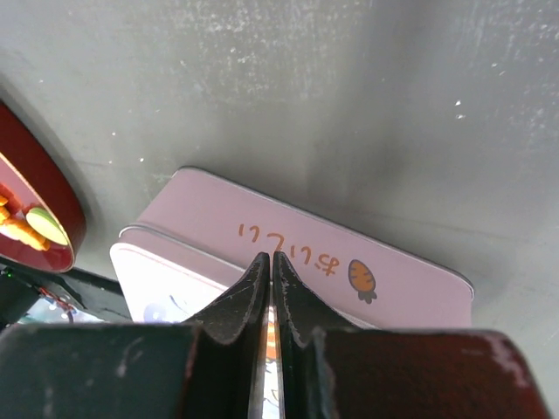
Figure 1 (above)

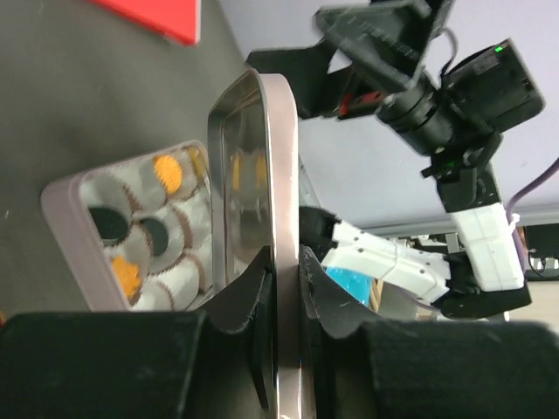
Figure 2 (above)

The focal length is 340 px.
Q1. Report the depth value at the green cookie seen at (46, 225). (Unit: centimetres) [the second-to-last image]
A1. ~30.7 cm

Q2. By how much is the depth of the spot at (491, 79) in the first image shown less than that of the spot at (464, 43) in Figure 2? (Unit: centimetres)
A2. 46.4 cm

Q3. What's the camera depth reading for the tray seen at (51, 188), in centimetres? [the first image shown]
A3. ~23.9 cm

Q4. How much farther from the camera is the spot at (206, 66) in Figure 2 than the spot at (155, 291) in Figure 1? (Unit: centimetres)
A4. 37.8 cm

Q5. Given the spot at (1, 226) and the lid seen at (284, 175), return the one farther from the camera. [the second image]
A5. the spot at (1, 226)

